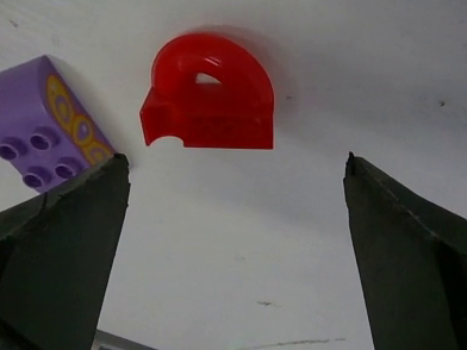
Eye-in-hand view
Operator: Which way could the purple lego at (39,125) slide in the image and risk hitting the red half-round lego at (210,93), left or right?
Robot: right
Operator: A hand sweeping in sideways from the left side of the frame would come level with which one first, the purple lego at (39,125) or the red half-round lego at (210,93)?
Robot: the purple lego
